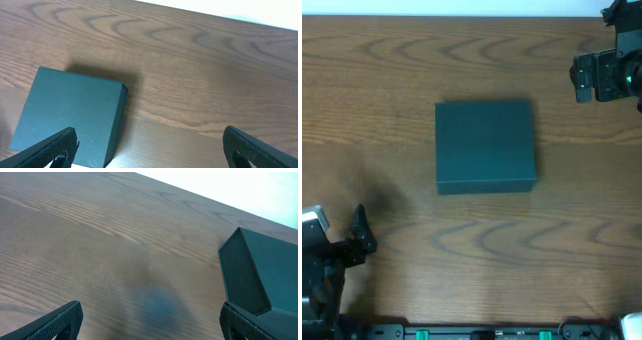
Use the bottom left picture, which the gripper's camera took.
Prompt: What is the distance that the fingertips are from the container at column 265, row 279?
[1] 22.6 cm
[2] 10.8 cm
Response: 1

